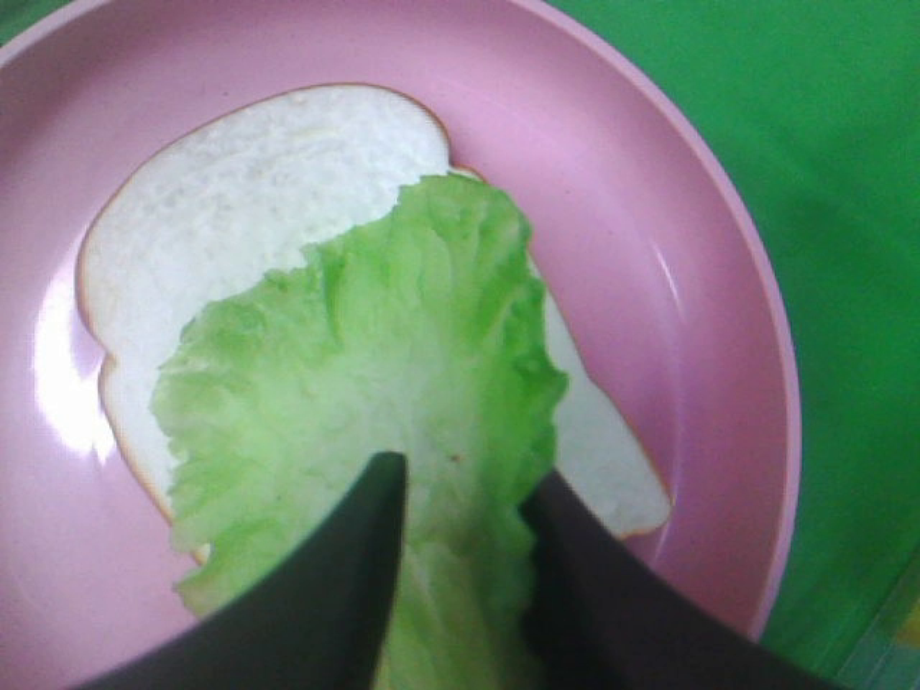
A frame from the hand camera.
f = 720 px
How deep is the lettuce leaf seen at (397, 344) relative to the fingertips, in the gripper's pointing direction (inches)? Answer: Approx. 0.2 in.
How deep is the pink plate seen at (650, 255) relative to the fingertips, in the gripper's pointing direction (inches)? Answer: Approx. 2.9 in.
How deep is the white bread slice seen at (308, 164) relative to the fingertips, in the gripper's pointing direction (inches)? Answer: Approx. 2.6 in.
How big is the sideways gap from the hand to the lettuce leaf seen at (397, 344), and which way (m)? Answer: From here, 0.010 m left.
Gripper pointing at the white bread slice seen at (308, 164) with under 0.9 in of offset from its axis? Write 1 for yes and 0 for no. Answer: 0
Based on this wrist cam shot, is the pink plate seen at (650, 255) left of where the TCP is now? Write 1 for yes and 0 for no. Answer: 0
